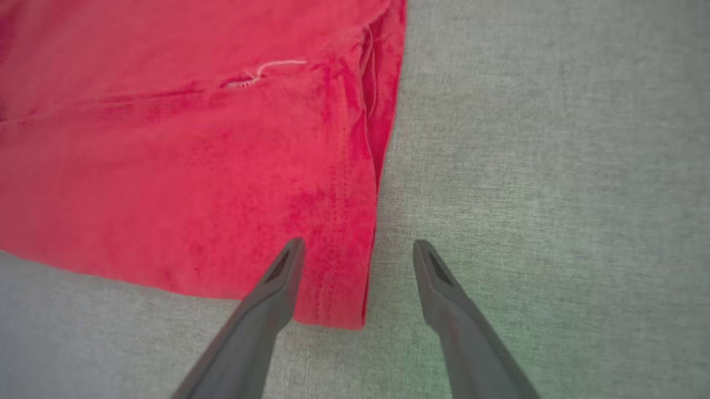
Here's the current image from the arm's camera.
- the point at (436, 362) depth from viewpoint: 11.0 cm
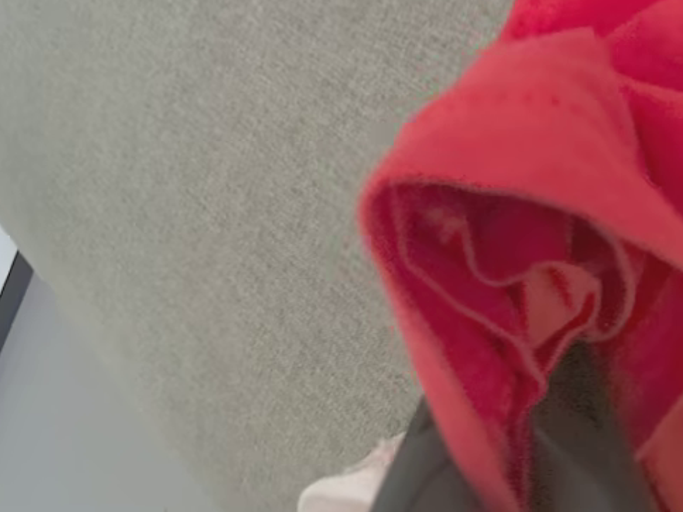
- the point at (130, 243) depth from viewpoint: 28.3 cm
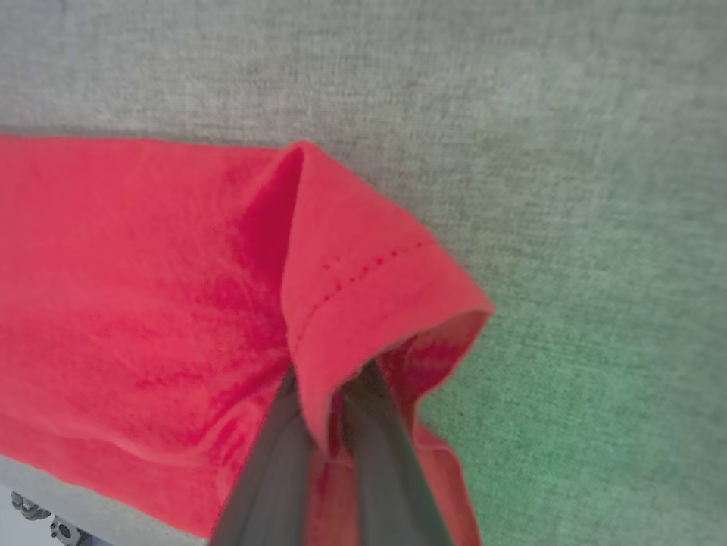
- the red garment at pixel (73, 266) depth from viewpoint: 10.0 cm
